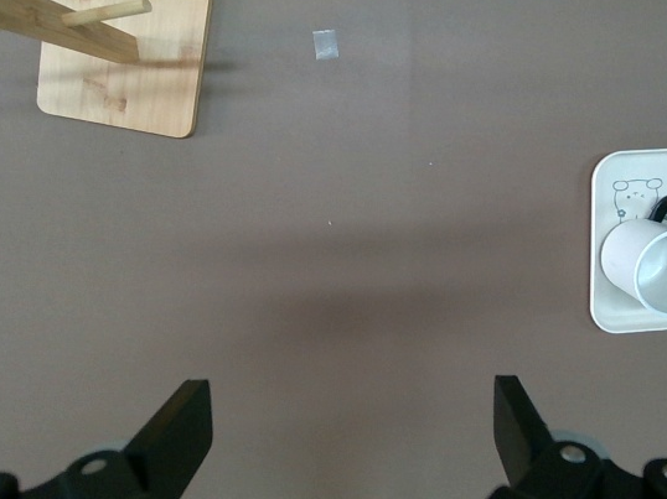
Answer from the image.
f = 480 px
1. Please say distance from gripper finger tip until the small white scrap at <325, 40>. Roughly is fine.
~17 inches.
